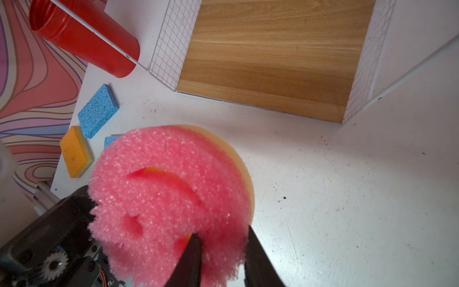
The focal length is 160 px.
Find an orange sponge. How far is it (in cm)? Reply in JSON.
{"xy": [77, 154], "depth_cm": 41.0}
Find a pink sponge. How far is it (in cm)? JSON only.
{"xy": [168, 185], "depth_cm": 8.1}
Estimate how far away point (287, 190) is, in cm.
24.4
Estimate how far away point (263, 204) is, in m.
0.254
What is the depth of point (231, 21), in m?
0.300
